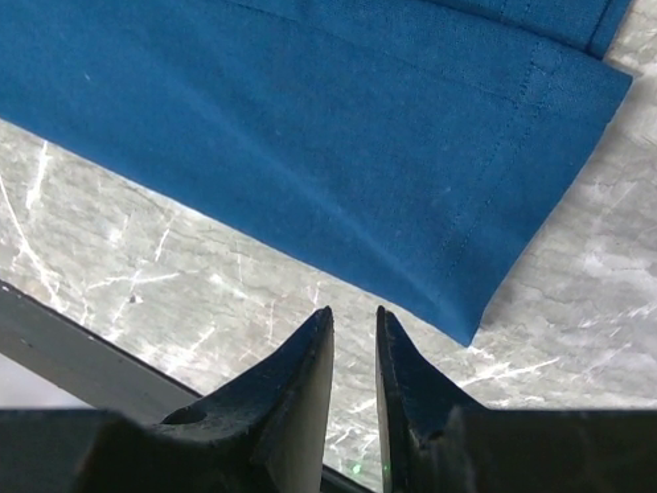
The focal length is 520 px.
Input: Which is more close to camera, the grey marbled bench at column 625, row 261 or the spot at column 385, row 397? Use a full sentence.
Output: Of the grey marbled bench at column 625, row 261 and the spot at column 385, row 397, the one in front from the camera's view is the spot at column 385, row 397.
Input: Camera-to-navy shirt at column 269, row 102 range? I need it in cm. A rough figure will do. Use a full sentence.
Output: The camera is separated from the navy shirt at column 269, row 102 by 19 cm.
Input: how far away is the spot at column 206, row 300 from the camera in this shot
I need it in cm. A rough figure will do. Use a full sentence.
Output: Seen from the camera, the spot at column 206, row 300 lies at a depth of 30 cm.
